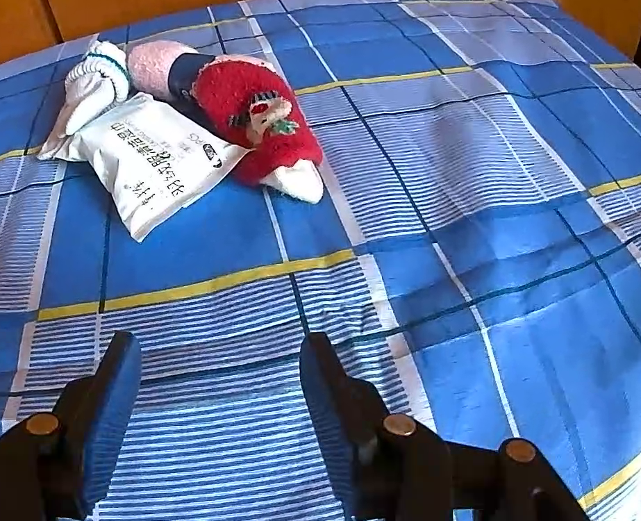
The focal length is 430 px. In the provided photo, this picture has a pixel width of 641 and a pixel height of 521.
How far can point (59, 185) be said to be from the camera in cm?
24.5

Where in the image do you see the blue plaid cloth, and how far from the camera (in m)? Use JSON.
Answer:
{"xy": [471, 189], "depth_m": 0.247}

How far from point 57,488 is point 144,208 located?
0.584ft

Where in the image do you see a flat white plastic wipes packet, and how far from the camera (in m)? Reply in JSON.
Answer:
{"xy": [158, 160], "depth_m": 0.222}

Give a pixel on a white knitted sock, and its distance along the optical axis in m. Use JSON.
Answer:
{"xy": [91, 90], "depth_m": 0.244}

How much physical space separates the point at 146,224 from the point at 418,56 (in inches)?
11.02

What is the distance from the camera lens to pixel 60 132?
0.768 ft

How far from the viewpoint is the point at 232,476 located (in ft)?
0.485

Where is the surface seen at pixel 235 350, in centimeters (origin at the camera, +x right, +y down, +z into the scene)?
(-3.6, 4.0, 18.2)

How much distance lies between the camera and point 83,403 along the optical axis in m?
0.078

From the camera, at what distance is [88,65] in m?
0.258

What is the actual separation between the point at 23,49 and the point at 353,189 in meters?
0.466

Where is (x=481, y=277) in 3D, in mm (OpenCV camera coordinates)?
(83, 10, 207)

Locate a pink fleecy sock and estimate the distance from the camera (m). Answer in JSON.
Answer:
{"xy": [155, 64], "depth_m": 0.275}

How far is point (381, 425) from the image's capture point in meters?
0.084

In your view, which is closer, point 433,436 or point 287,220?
point 433,436

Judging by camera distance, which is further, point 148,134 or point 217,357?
point 148,134

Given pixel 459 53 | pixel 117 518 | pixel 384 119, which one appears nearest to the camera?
pixel 117 518

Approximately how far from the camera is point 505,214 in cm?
23.5

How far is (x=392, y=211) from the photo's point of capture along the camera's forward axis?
234 millimetres

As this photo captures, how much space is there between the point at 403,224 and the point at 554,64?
29.7cm
